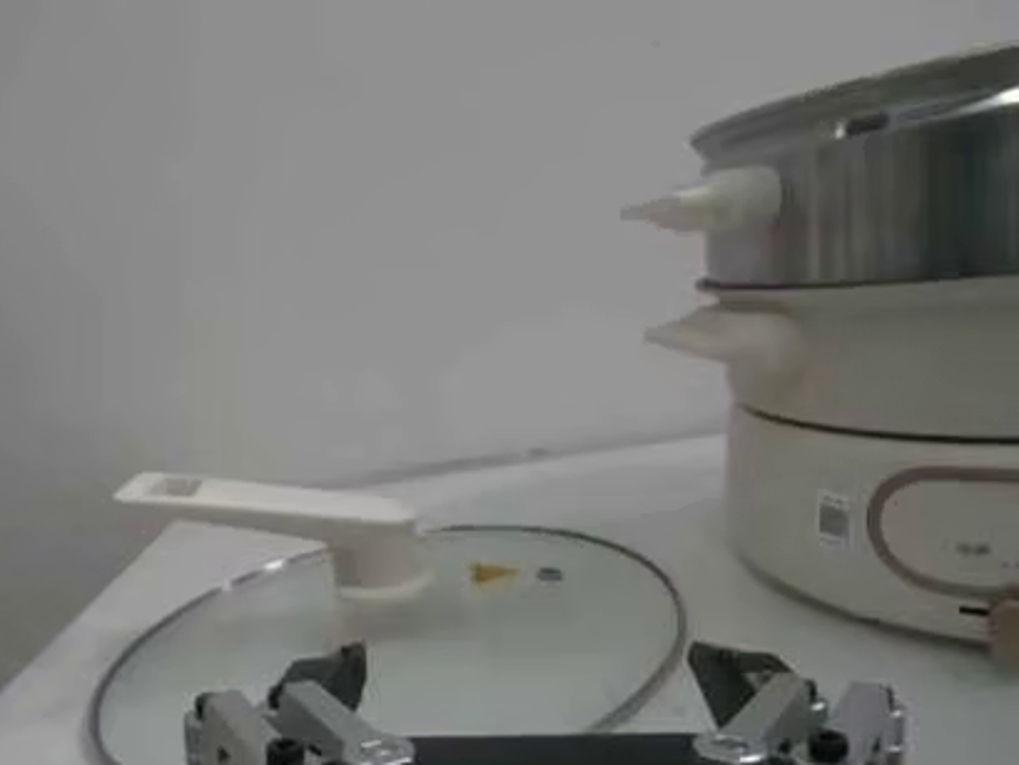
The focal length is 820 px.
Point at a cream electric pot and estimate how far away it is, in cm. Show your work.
Pixel: (1005, 514)
Endpoints: (950, 58), (982, 641)
Apparent size = √((982 - 950)² + (641 - 58)²) = 584 px
Actual size ≈ 20.4 cm
Distance = focal length · actual size / apparent size = 820 · 20.4 / 584 = 28.6 cm
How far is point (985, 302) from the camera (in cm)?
27.5
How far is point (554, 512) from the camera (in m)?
0.57
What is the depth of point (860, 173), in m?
0.29
